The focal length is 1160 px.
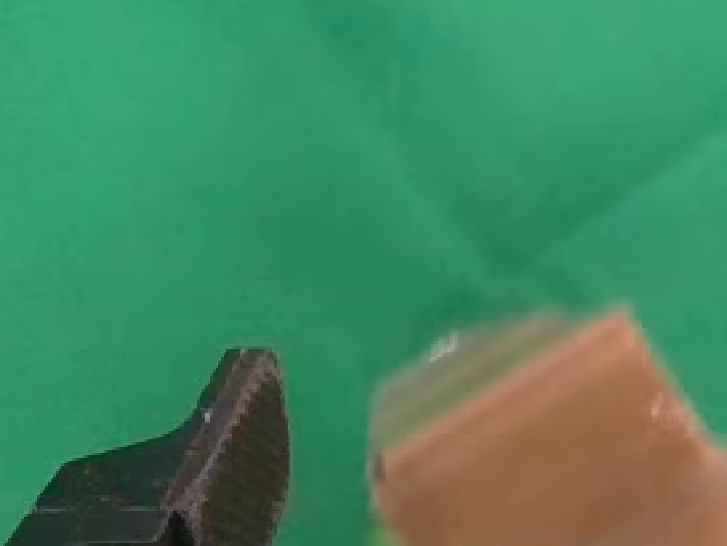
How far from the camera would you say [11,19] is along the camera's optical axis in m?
0.409

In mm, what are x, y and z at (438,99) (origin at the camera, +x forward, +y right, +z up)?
(415, 28, 61)

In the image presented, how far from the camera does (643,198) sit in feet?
1.375

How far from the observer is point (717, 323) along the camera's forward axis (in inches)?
16.61

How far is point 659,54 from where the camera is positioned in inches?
16.43

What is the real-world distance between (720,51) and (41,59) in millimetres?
236

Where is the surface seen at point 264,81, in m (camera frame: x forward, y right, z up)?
(0.413, -0.032, 0.065)

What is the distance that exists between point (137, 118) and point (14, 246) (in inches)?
2.30

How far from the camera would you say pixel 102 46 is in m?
0.410

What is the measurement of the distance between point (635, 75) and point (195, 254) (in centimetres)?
16.8

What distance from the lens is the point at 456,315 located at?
1.372 feet

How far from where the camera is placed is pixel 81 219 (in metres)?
0.412

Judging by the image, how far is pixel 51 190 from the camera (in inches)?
16.19

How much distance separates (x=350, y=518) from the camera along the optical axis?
16.53 inches

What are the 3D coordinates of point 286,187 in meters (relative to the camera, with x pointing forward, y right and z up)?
(0.414, -0.025, 0.029)

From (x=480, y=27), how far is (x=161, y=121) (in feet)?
0.374

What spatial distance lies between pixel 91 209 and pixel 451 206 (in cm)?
12.1

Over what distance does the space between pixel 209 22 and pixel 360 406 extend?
141 millimetres
